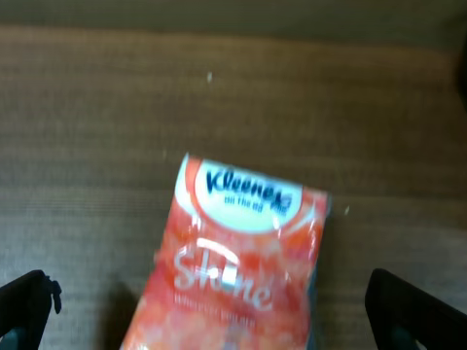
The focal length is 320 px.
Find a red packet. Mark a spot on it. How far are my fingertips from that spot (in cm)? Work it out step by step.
Where the fingertips would meet: at (206, 287), depth ≈ 9.5 cm
Red packet: at (225, 299), depth ≈ 9.4 cm
Ahead = object depth - fingertip depth = 9.4 - 9.5 = -0.1 cm
Right of the fingertips ≈ 0.6 cm
Down from the fingertips ≈ 0.4 cm
Distance = sqrt(ahead^2 + right^2 + down^2) = sqrt((-0.1)^2 + 0.6^2 + 0.4^2) = 0.7 cm
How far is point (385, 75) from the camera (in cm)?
17.6
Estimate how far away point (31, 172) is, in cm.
14.7
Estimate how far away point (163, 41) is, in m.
0.183
